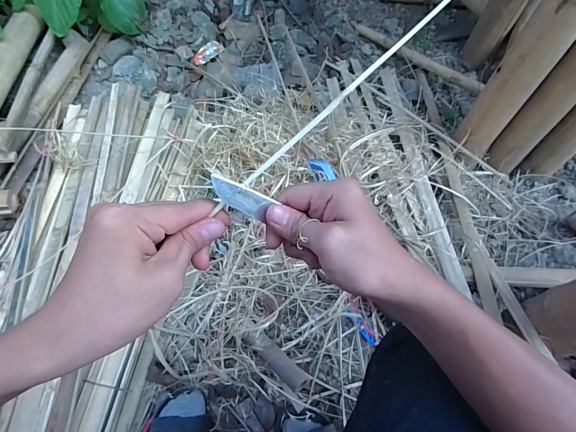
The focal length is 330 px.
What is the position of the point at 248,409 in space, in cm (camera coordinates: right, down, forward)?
(-7.4, 35.6, 61.3)

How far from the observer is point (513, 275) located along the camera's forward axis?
722 mm

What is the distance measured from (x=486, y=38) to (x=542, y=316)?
90.7cm

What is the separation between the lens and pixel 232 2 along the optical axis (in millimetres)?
1218

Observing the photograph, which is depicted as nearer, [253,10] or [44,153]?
[44,153]

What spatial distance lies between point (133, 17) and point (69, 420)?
3.391 feet

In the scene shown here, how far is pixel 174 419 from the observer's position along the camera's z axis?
1.818ft

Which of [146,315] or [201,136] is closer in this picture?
[146,315]

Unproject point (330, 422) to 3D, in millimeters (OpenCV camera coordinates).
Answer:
(75, 376, 619)

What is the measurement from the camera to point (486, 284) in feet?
2.135

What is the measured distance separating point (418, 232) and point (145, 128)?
2.301 ft

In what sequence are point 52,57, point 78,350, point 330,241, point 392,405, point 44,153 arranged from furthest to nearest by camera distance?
point 52,57
point 44,153
point 392,405
point 330,241
point 78,350

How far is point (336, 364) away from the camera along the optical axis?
654mm

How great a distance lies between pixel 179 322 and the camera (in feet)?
2.195

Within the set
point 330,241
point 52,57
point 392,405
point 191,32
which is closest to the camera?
point 330,241

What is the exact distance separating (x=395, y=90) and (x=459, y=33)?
1.225ft

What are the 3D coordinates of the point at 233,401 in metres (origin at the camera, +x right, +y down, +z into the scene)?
(-0.103, 0.344, 0.615)

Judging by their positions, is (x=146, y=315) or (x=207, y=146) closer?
(x=146, y=315)

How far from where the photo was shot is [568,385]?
0.261 meters

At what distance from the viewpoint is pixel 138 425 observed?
58.8 centimetres

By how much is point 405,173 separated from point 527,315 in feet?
1.169

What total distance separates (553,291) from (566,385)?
38.0 cm

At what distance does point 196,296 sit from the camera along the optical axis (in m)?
0.693
